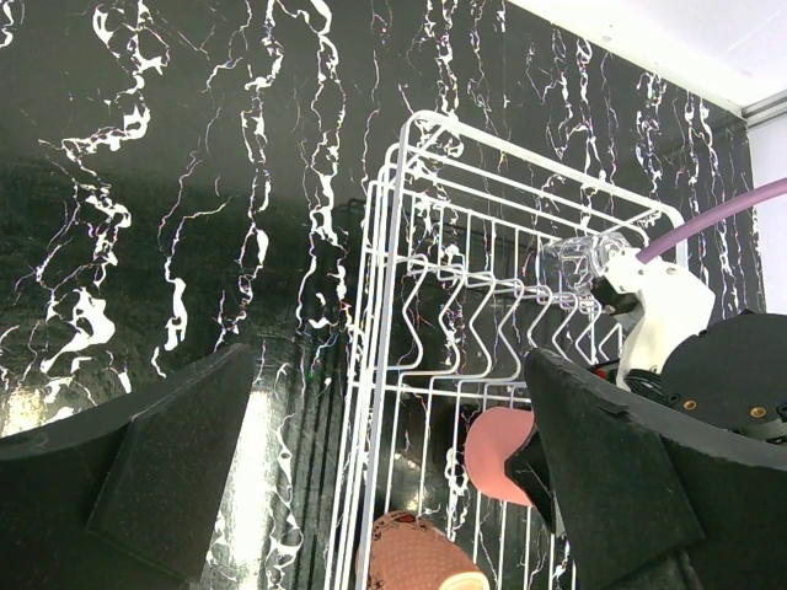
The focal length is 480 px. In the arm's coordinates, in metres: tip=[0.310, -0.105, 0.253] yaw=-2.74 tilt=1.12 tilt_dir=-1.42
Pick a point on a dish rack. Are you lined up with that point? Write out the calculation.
Dish rack: at (460, 294)
Spot straight below the gripper: (243, 378)
Gap right in the picture ~ 0.198 m
Gap up in the picture ~ 0.084 m
Picture right, in the arm's axes = (cos(yaw), sin(yaw)) = (cos(-2.74), sin(-2.74)) = (-0.920, -0.391)
Picture up, in the arm's axes = (-sin(yaw), cos(yaw)) = (0.391, -0.920)
Move = gap right * picture right + gap up * picture up = 0.198 * (-0.920, -0.391) + 0.084 * (0.391, -0.920) = (-0.149, -0.155) m
New position = tip + move = (0.310, -0.105) + (-0.149, -0.155) = (0.161, -0.260) m
Length of the move = sqrt((-0.149)**2 + (-0.155)**2) = 0.215 m
Lined up (within 0.02 m)? 0.215 >= 0.02, so no
